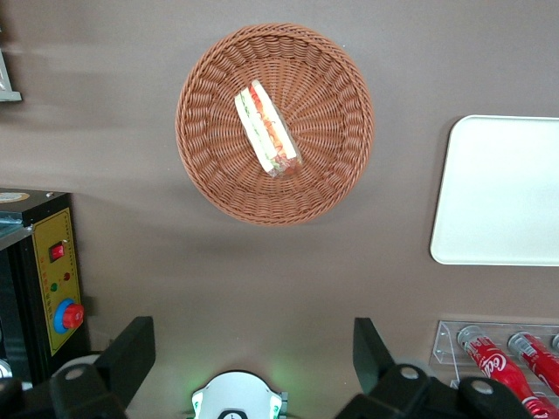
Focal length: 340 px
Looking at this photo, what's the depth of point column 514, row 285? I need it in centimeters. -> 64.9
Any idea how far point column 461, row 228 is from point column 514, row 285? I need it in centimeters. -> 17.2
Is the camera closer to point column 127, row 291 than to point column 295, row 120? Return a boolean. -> False
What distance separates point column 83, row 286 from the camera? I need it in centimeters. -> 63.7
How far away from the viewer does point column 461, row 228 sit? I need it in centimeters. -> 61.1
